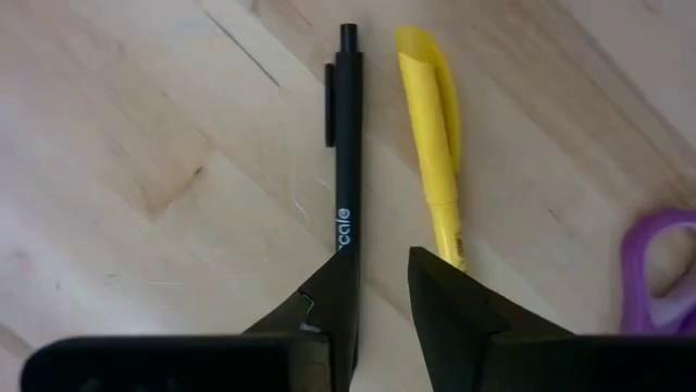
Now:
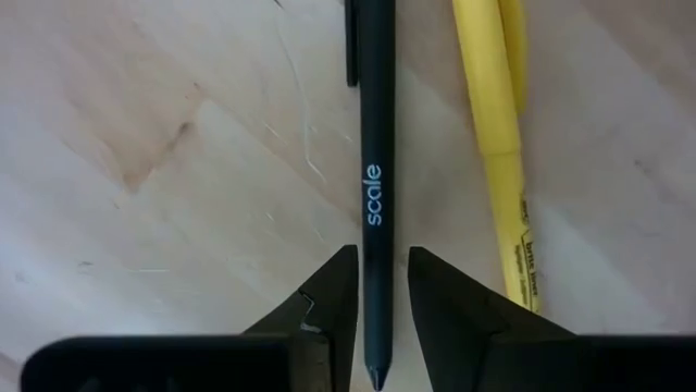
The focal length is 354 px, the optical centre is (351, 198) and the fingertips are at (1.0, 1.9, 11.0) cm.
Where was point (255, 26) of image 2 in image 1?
[256, 98]
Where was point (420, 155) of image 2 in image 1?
[380, 202]
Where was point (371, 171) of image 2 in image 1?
[342, 213]
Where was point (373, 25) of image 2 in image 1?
[345, 104]
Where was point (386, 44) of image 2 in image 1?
[354, 118]
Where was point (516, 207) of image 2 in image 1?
[453, 243]
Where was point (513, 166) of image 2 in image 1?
[452, 212]
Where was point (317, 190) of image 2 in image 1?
[301, 224]
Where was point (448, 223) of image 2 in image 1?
[400, 258]
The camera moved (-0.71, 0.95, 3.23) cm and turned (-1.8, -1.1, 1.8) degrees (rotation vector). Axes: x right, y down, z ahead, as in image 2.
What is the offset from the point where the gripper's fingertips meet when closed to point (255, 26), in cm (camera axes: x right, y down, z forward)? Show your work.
Match in image 1: (256, 98)
Lens distortion: small
Without the rotation = (256, 98) rotated by (1.8, 1.1, -1.8) degrees = (259, 89)
Disparity in y = 89 - 26 = 63 px
Pixels from centre = 89 - 198 = -109 px
Depth = (focal length · move down - pixels from centre · move ahead) / disparity = (354 · 0.95 - (-109) · 3.23) / 63 = (336.3 - (-352.07)) / 63 = 688.37 / 63 = 10.9 cm
Right of the camera = (x - centre x) · depth / focal length = (255 - 351) · 10.9 / 354 = -3.0 cm
Down from the camera = (y - centre y) · depth / focal length = (26 - 198) · 10.9 / 354 = -5.3 cm
From the fingertips = (right, down, depth) - fingertips = (-3.0, -5.3, 10.9) - (1.0, 1.9, 11.0) = (-4.0, -7.2, -0.1) cm
Between the fingers? no
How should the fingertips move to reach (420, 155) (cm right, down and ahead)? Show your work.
Match in image 1: (380, 202)
Lens distortion: small
Without the rotation = (380, 202) rotated by (1.8, 1.1, -1.8) degrees = (387, 190)
Disparity in y = 190 - 155 = 35 px
Pixels from centre = 190 - 198 = -8 px
Depth = (focal length · move down - pixels from centre · move ahead) / disparity = (354 · 0.95 - (-8) · 3.23) / 35 = (336.3 - (-25.84)) / 35 = 362.14 / 35 = 10.3 cm
Right of the camera = (x - centre x) · depth / focal length = (420 - 351) · 10.3 / 354 = 2.0 cm
Down from the camera = (y - centre y) · depth / focal length = (155 - 198) · 10.3 / 354 = -1.3 cm
From the fingertips = (right, down, depth) - fingertips = (2.0, -1.3, 10.3) - (1.0, 1.9, 11.0) = (1.0, -3.2, -0.7) cm
Between the fingers? no
